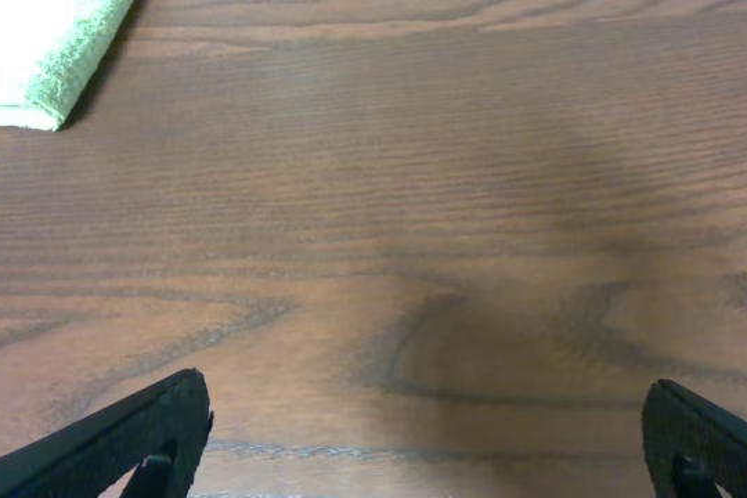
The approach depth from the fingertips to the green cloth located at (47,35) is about 23.3 cm.
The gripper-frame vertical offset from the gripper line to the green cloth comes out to 7.6 cm up.
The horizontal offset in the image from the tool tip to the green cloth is 23.5 cm to the left.
